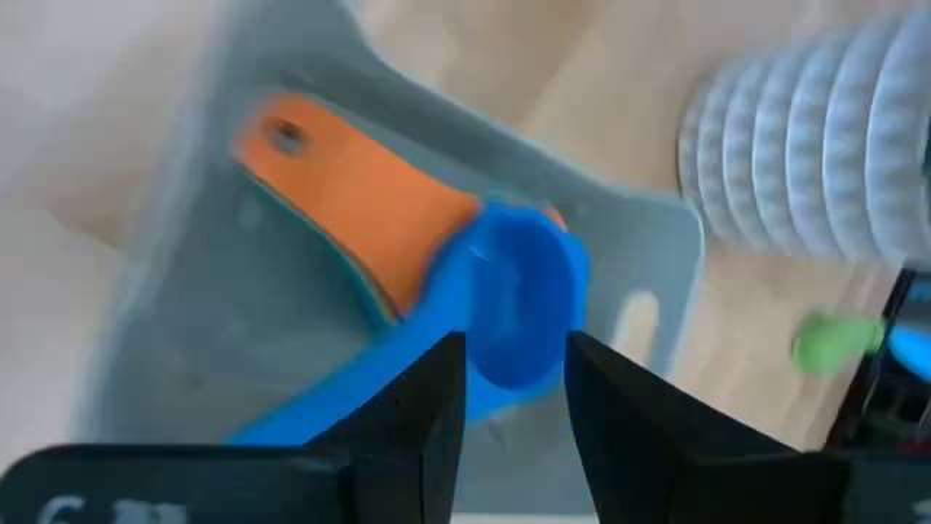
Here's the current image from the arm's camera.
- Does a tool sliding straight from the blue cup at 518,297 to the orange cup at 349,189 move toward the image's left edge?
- Yes
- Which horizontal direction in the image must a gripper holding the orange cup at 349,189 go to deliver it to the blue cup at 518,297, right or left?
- Right
